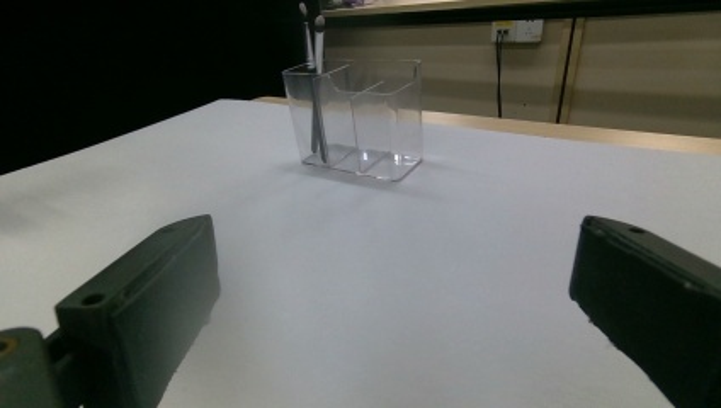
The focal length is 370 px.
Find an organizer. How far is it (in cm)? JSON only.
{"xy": [354, 102], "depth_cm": 33.1}
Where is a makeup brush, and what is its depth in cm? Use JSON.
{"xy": [308, 48], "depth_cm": 33.6}
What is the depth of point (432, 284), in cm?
23.4
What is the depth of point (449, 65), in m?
1.491
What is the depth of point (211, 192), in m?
0.379
